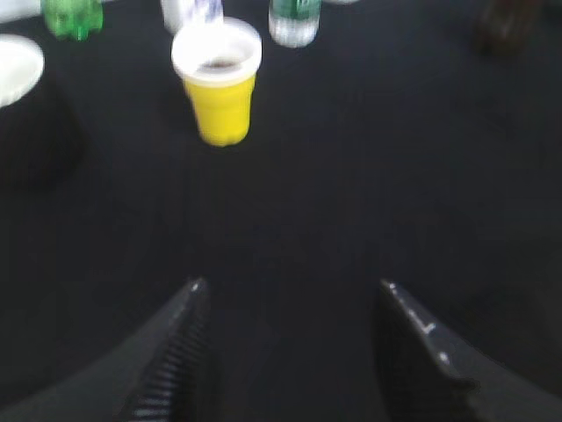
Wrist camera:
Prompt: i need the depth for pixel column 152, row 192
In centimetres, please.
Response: 35.6 centimetres

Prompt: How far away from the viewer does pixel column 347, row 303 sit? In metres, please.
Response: 0.304 metres

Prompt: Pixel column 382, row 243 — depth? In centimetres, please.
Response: 33.5 centimetres

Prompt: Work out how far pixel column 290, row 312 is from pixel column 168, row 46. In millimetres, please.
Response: 333 millimetres

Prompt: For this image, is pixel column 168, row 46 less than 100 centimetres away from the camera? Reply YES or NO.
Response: YES

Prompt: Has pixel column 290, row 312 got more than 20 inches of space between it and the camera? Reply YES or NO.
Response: NO

